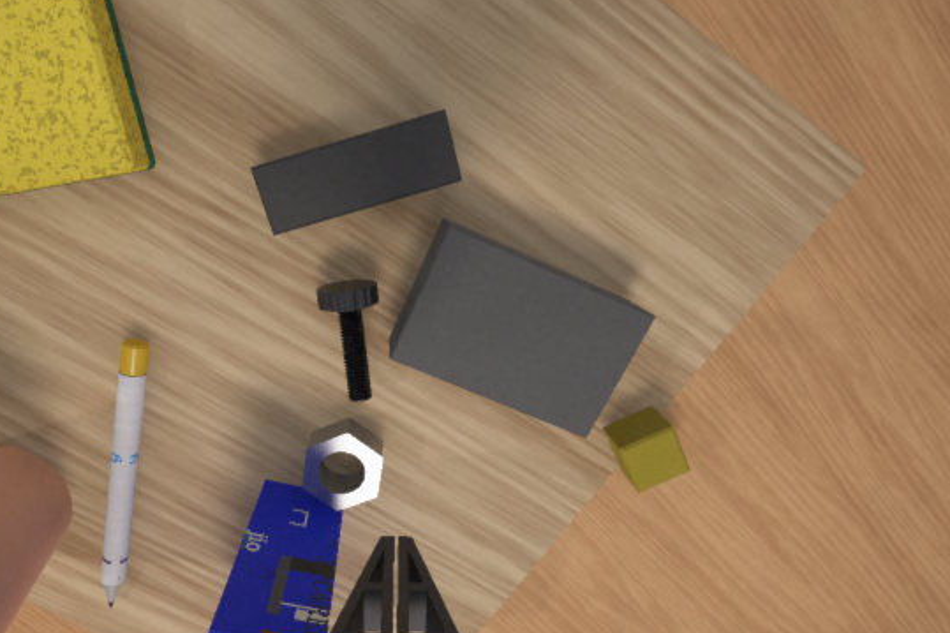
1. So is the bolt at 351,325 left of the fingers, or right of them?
Left
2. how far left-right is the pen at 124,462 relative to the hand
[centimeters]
11.7 centimeters to the left
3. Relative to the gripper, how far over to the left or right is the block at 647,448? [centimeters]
10.2 centimeters to the right
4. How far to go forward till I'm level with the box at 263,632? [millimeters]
Approx. 21 millimeters
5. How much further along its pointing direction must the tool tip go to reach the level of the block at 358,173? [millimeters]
Approx. 98 millimeters
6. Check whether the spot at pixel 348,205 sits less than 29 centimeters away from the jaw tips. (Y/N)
Y
